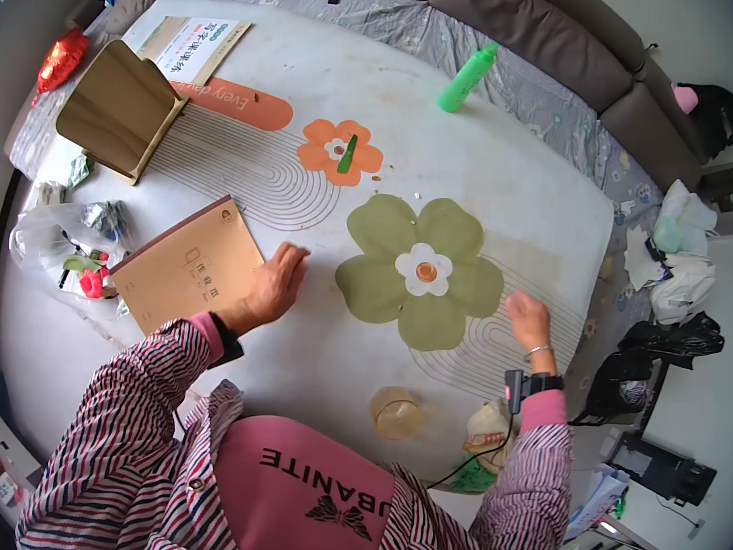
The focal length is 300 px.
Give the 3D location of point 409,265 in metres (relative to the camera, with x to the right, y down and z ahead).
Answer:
(0.073, -0.017, 0.510)

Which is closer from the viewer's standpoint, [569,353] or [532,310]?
[532,310]

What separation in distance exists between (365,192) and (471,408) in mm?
461

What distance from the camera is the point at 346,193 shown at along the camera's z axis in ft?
1.632

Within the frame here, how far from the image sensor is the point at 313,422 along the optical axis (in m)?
0.477

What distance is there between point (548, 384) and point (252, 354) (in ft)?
1.501

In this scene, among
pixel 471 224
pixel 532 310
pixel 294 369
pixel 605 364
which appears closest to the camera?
pixel 532 310

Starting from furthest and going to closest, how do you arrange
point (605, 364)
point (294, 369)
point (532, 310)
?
point (605, 364)
point (294, 369)
point (532, 310)

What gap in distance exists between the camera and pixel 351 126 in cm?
49.7

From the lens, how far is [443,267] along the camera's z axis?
0.522m

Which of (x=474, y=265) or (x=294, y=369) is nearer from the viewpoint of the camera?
(x=294, y=369)

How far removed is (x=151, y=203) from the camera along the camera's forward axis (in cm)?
44.1

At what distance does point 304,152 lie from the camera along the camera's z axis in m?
0.483

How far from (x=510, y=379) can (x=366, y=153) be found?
1.460 ft

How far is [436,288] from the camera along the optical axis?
0.519 m

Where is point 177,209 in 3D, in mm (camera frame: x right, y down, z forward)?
(-333, -116, 451)

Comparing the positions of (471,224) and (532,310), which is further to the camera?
(471,224)

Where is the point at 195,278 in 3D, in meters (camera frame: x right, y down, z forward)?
(-0.285, 0.006, 0.447)

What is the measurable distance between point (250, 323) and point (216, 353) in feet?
0.224

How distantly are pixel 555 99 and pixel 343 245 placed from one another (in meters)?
1.165

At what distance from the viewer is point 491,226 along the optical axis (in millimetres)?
530

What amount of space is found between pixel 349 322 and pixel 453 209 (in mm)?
272

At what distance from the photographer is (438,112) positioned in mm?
517
